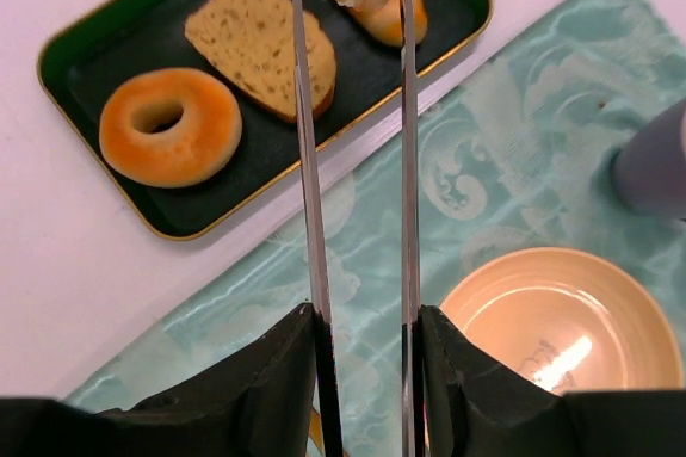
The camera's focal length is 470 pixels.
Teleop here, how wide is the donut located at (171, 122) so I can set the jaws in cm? Somewhere near 9.5 cm.
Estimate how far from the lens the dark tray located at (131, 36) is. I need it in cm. The depth is 35.9 cm.
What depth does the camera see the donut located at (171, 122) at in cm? Roughly 33.1 cm from the viewpoint.
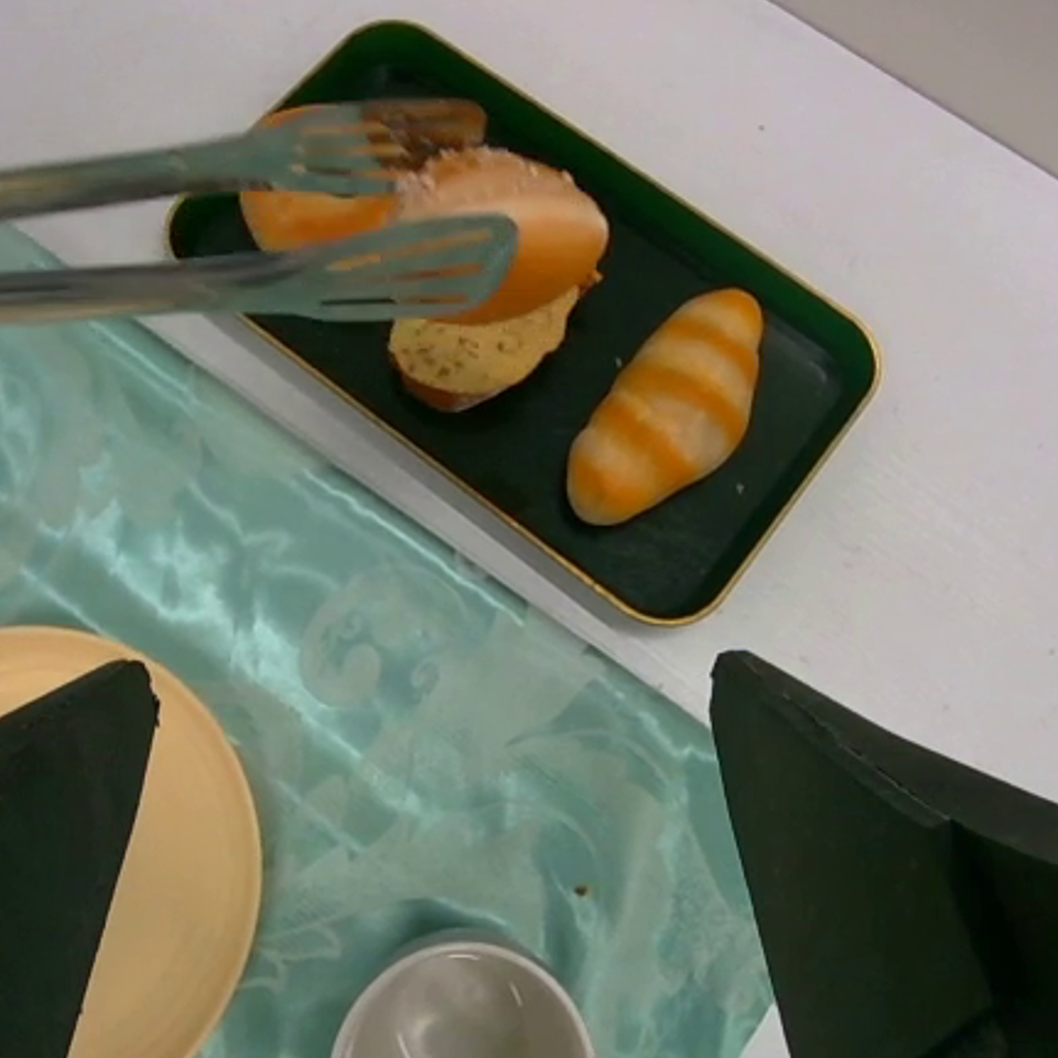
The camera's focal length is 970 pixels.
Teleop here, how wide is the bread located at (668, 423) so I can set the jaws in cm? Somewhere near 6.1 cm.
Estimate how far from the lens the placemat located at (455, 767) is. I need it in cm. The depth is 41.0 cm.
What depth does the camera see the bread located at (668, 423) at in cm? Roughly 41.7 cm from the viewpoint.
